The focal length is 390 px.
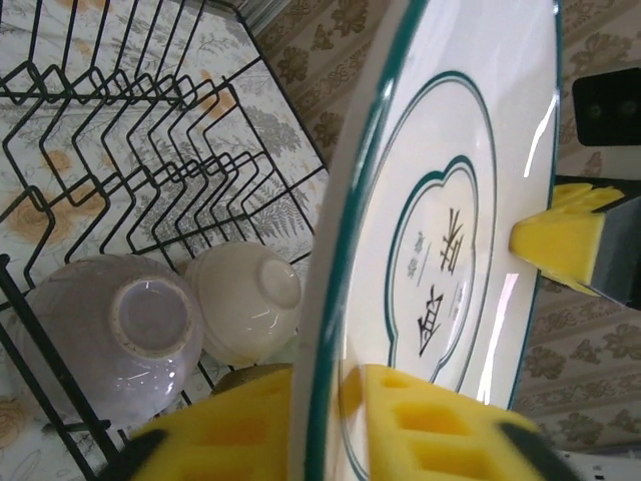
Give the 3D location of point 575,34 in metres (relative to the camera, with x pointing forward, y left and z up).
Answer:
(0.548, -0.357, 0.293)

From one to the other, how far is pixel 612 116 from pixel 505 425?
0.224m

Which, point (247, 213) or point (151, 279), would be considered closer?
point (151, 279)

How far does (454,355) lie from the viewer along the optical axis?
16.0 cm

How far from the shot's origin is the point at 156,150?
41.0 centimetres

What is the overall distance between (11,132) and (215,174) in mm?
203

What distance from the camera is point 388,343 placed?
0.346 ft

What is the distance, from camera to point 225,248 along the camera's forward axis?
336 millimetres

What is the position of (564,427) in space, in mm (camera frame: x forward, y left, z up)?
(718, -447, -346)

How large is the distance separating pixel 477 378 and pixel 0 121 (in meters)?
0.377

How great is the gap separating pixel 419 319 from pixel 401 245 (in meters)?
0.033

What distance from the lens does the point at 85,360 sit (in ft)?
0.671

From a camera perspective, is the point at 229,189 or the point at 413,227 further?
the point at 229,189

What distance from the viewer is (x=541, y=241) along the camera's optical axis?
0.186m

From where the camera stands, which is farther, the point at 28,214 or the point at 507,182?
the point at 28,214

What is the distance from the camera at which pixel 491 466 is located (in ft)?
0.178

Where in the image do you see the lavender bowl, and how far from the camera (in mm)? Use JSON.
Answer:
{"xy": [131, 331], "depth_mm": 218}

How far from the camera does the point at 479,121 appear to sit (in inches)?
5.11
